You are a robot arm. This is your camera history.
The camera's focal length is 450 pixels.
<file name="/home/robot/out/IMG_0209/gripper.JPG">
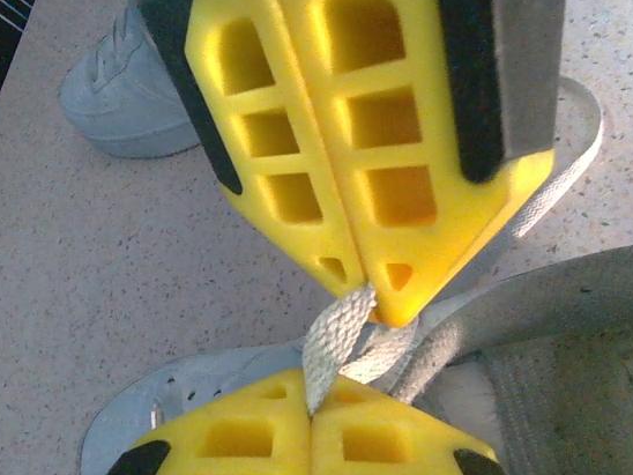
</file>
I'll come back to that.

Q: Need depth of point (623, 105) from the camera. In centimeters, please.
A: 20.6
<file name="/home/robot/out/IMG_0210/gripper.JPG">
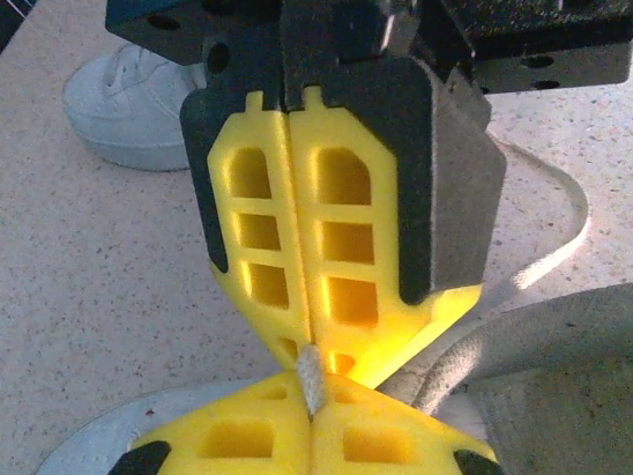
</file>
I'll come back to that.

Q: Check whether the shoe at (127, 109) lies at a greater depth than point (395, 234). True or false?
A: True
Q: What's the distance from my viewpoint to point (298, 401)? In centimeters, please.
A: 7.7
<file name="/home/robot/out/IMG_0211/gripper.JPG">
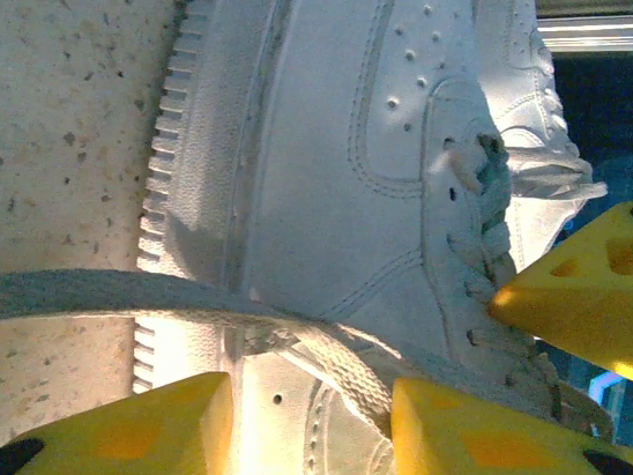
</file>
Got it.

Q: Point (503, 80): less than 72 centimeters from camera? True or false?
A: True
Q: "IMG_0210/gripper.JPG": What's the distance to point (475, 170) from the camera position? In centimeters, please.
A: 8.2
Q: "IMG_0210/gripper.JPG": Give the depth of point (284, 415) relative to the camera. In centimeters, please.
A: 7.3
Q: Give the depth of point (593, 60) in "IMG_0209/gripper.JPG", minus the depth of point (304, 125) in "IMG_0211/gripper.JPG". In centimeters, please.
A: 11.9
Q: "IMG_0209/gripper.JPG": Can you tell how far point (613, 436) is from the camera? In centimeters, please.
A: 15.0
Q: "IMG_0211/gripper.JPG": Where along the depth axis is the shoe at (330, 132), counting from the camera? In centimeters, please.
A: 10.2
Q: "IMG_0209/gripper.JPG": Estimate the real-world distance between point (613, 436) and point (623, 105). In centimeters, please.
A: 14.4
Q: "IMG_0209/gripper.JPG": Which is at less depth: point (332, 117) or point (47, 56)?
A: point (332, 117)
